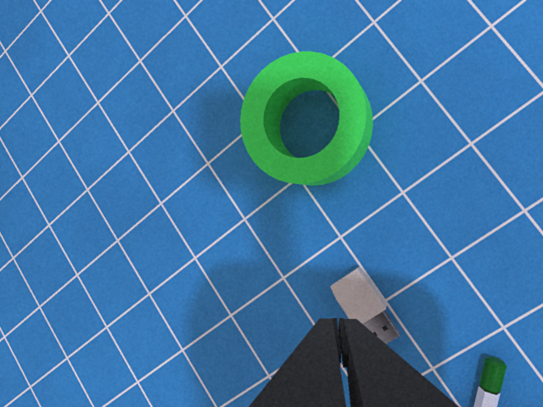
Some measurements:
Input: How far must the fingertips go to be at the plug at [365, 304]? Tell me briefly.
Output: About 29 mm from the plug at [365, 304].
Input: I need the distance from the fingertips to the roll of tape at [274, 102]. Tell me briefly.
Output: Something like 93 mm.
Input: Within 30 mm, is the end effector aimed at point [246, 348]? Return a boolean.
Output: false
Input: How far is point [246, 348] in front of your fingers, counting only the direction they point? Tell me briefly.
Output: Estimated 39 mm.
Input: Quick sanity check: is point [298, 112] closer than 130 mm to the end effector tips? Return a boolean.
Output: true
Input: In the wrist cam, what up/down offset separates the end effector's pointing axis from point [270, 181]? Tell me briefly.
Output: Around 36 mm up, I think.
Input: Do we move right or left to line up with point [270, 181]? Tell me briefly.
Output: Confirmed: left.
